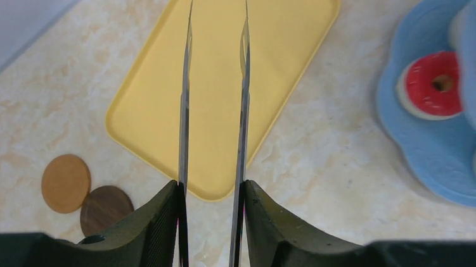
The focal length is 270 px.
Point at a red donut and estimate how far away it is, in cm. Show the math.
Location: (428, 82)
Edge pixels: (426, 56), (430, 119)
Span in the image = √((430 − 426)² + (119 − 56)²) = 63 px
Real span ≈ 6.3 cm
Distance = focal length × real span / span in the image = 270 × 6.3 / 63 = 27.0 cm
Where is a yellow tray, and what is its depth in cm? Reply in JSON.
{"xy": [290, 23], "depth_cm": 34.8}
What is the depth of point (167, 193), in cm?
12.0
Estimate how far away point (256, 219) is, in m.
0.102
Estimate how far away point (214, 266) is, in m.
0.343
